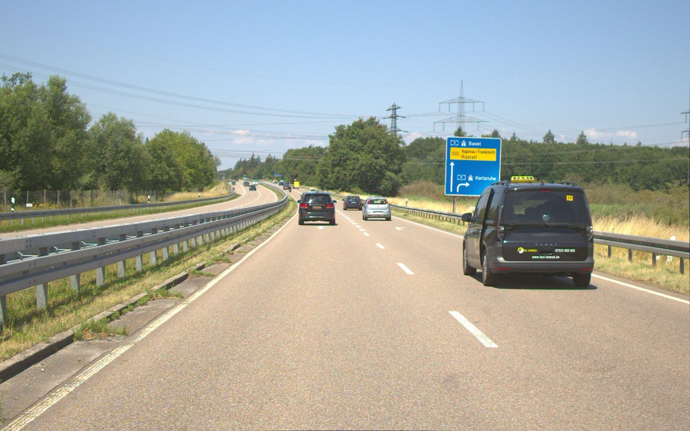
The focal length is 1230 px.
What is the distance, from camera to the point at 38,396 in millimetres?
9223

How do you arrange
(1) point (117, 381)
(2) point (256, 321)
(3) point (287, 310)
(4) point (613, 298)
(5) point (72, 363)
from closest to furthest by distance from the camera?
(1) point (117, 381) < (5) point (72, 363) < (2) point (256, 321) < (3) point (287, 310) < (4) point (613, 298)

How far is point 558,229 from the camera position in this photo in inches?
770

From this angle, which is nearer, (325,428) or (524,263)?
(325,428)

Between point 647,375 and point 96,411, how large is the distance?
4736 millimetres

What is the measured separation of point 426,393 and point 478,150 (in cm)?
6568

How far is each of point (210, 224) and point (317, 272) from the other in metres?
9.57

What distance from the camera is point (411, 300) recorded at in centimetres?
1759

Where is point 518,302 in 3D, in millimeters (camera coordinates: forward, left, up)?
(17461, -2497, -1286)

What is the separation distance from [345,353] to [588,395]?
2890 mm

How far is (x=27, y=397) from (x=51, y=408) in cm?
57

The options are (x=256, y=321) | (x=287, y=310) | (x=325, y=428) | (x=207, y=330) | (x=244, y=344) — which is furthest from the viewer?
(x=287, y=310)

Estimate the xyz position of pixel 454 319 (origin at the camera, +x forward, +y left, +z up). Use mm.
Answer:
(14930, -1356, -1310)

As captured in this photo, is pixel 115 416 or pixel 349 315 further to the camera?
pixel 349 315

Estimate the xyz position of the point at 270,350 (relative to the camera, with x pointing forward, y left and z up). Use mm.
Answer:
(11933, 695, -1339)

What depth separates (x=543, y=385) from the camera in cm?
999

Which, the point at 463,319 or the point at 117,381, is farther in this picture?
the point at 463,319

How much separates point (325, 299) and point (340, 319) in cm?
278

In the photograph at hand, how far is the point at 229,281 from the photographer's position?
68.4 ft

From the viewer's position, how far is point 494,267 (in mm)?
21614

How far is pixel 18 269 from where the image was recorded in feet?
41.2

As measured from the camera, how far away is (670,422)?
27.6 feet

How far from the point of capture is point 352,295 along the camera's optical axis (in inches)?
720
